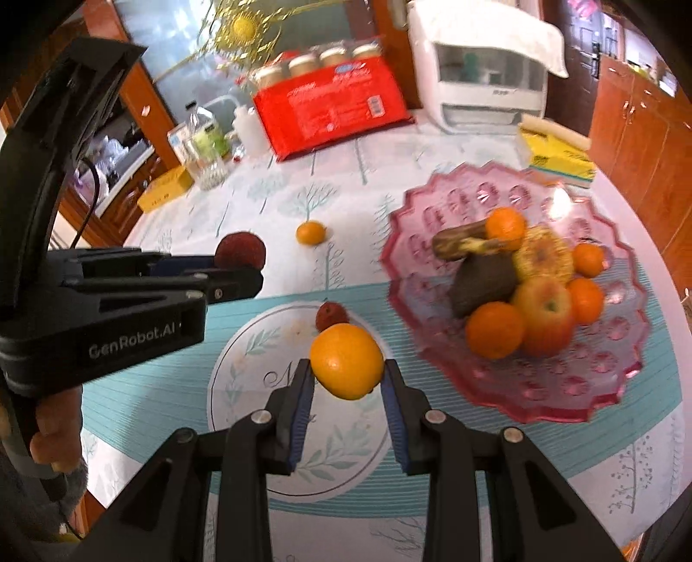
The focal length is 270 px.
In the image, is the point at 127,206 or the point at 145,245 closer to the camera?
the point at 145,245

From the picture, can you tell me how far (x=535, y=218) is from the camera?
0.24 meters

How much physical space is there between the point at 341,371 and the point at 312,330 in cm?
16.6

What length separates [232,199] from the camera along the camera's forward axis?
17.53 inches

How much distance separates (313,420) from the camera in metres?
0.22

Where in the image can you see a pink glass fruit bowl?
(459, 195)

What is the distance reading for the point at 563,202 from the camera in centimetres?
21.4

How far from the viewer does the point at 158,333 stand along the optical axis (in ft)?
0.21

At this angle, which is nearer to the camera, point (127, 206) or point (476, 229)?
point (476, 229)

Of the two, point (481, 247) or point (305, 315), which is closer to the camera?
point (481, 247)

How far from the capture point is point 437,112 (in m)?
0.38

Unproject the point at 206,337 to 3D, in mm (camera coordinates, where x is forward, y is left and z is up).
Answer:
(291, 173, -49)

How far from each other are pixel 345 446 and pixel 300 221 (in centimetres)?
28.8

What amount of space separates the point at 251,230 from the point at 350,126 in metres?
0.28

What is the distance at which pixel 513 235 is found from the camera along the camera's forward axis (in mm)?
191

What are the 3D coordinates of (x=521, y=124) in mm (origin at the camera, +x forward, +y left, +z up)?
(285, -281, 278)

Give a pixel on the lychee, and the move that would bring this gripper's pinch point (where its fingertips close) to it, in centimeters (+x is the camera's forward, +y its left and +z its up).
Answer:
(240, 250), offset (1.3, 6.2, 6.4)

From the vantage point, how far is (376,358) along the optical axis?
10.8 centimetres

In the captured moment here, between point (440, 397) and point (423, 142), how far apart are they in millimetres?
428
